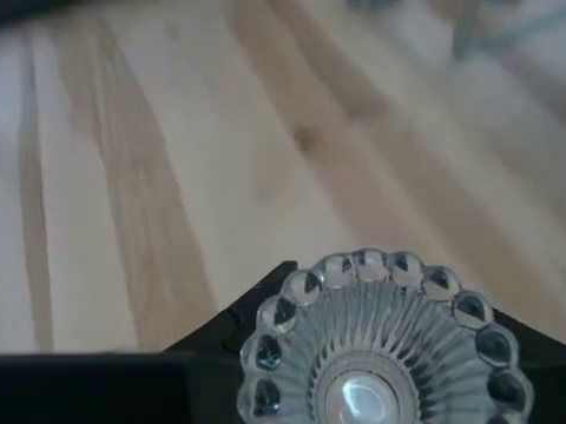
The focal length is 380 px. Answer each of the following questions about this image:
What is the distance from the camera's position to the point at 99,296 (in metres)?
0.241

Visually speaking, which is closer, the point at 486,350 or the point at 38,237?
the point at 486,350

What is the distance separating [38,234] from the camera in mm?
274

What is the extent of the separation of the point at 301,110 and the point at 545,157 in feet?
0.577

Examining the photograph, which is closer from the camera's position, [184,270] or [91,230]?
[184,270]

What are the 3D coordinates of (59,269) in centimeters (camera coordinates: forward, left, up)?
(25.6, 14.3, -3.7)

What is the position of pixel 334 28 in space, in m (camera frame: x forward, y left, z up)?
(0.347, -0.047, 0.168)

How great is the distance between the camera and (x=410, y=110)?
0.281 metres

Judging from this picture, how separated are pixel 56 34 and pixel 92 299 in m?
0.315

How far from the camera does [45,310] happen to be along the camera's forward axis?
0.242 m

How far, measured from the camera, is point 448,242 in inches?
8.71

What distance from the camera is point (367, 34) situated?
1.104 feet

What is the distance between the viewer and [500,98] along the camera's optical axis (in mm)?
274

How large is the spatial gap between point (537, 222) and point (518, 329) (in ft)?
0.627

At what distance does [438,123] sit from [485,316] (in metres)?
0.231

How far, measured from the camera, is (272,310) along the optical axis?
76 mm

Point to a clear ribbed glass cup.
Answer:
(379,352)

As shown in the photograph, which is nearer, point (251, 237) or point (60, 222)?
point (251, 237)
